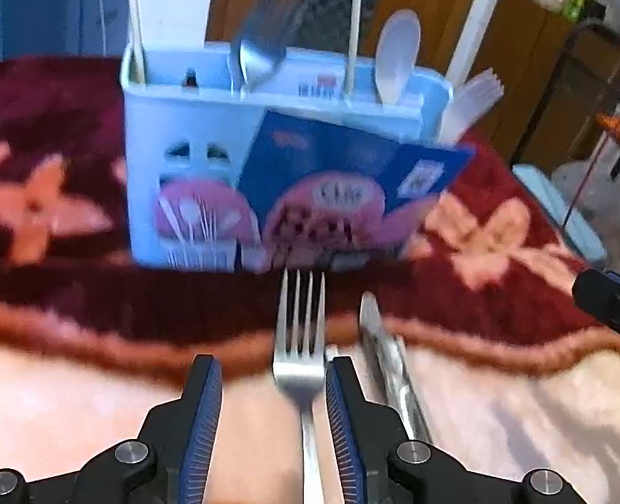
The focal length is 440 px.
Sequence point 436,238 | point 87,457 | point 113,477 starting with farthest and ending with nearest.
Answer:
point 436,238 > point 87,457 > point 113,477

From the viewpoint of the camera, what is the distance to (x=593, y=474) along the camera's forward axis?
0.652 ft

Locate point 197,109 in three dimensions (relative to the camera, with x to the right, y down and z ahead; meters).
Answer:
(-0.047, -0.061, 0.177)

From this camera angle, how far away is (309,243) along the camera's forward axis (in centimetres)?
24.6

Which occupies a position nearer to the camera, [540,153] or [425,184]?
[425,184]

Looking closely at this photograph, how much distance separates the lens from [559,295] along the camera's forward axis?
0.314 meters

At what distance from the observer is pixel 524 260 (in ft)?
1.107

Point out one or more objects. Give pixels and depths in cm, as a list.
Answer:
- steel fork [312, 451]: 18.3 cm
- pale blue utensil caddy [209, 165]: 19.6 cm

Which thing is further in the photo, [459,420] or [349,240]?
[349,240]

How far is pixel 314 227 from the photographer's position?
0.767 feet

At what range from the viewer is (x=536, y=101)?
93.6cm

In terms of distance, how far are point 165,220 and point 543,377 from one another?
0.813 ft

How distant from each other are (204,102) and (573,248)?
1.729ft

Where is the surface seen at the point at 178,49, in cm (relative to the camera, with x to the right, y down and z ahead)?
(-6.9, -10.9, 21.1)

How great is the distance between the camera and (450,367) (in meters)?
0.237

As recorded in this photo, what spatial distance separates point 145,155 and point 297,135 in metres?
0.071

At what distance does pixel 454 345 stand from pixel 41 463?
0.226m

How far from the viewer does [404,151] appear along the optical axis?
0.204 meters
